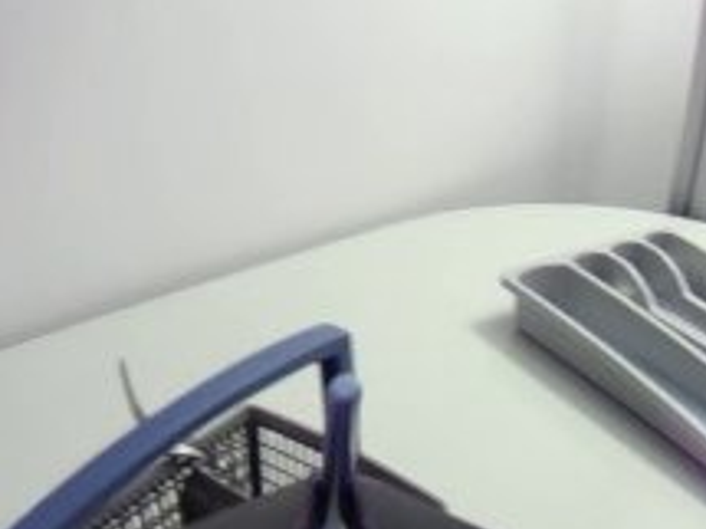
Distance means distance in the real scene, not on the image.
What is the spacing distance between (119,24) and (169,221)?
0.227 meters

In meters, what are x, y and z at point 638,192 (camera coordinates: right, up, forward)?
(0.573, 0.150, 1.415)

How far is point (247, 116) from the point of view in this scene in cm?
81.3

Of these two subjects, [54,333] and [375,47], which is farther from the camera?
[375,47]

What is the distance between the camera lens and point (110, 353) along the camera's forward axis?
706 mm

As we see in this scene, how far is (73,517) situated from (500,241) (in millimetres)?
768

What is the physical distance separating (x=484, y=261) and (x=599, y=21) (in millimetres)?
517

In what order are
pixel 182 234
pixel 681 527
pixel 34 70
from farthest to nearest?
pixel 182 234
pixel 34 70
pixel 681 527

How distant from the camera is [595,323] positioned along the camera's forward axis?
752 millimetres

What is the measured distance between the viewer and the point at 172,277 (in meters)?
0.831

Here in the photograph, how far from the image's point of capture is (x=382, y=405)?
2.136 ft

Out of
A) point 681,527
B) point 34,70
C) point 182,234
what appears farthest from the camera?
point 182,234

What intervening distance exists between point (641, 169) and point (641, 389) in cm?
88.9

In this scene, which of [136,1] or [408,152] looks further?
[408,152]

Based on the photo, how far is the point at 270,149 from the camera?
848 millimetres

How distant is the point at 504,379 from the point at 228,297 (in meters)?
0.312

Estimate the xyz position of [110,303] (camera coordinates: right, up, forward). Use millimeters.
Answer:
(-269, -42, 793)

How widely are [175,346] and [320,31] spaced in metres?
0.390

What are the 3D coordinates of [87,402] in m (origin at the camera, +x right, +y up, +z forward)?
(-0.242, -0.124, 0.638)

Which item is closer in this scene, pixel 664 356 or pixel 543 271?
pixel 664 356

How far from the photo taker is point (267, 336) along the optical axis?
74.5 centimetres

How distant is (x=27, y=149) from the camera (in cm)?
66.7

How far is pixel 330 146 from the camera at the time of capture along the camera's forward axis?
2.953 ft
